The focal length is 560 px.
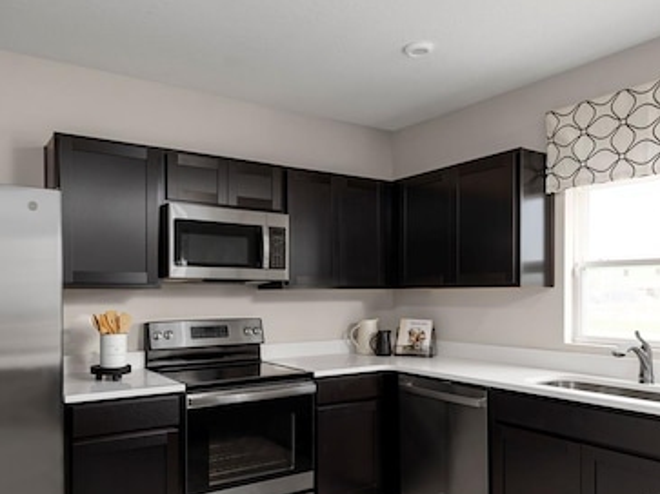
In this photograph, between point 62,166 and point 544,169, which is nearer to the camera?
point 62,166

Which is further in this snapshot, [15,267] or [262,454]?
[262,454]

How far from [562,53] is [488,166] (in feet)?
2.19

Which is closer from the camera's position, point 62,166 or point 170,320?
point 62,166

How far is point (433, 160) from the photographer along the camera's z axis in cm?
418

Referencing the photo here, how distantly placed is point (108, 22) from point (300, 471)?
8.07 ft

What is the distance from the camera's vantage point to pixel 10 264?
2025mm

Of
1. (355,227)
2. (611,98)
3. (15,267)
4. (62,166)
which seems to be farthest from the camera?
(355,227)

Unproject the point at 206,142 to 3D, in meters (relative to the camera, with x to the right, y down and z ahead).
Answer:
(-0.80, -0.66, 3.56)

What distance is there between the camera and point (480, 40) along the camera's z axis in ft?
9.76

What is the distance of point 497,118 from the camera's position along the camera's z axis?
148 inches

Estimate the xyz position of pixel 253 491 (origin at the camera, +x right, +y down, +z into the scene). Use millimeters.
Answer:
(-396, 1266, 2762)

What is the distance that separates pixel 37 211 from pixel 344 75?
1.94 m

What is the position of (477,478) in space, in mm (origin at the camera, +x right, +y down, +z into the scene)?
(762, 1217, 2914)

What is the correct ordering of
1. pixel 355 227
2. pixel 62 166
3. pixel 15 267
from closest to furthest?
pixel 15 267 → pixel 62 166 → pixel 355 227

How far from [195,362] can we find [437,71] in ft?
7.21

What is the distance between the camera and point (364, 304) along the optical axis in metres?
4.24

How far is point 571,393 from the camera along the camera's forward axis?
2.55m

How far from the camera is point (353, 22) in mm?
2723

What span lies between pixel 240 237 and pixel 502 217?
4.93ft

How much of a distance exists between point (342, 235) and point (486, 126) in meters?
1.17

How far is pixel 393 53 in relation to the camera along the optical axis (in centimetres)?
309

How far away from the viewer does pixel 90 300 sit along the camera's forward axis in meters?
2.99
